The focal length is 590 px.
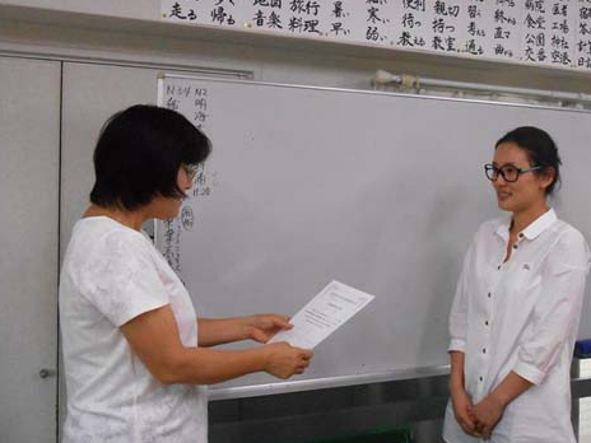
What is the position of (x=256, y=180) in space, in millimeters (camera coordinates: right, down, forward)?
(-125, -135, 1943)

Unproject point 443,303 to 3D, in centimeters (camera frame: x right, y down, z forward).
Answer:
(55, 30, 218)

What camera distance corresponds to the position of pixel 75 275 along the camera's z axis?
3.71 ft

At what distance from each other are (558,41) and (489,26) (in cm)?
36

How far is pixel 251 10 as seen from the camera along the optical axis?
202cm

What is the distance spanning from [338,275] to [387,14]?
984 mm

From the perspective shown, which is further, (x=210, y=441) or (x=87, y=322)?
(x=210, y=441)

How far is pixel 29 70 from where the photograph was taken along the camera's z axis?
2056mm

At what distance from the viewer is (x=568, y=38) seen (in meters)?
2.46

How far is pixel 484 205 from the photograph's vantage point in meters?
2.22

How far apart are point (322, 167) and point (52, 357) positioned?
1.16 metres

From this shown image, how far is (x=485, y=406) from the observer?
5.31 ft

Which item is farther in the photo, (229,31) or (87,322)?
(229,31)

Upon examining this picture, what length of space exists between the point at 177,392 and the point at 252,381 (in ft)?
2.61

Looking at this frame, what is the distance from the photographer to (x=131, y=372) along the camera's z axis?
1142 millimetres

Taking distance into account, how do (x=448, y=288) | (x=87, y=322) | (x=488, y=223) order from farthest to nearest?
(x=448, y=288), (x=488, y=223), (x=87, y=322)

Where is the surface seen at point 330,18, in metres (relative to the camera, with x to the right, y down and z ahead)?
(0.13, -0.73, 2.11)

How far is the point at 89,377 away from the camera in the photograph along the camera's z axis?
1.16 meters

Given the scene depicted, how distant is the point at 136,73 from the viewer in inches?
84.8

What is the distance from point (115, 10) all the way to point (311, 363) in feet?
4.30

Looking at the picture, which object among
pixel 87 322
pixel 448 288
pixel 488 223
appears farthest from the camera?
pixel 448 288

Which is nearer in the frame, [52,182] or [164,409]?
[164,409]

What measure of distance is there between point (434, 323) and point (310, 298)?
497 mm
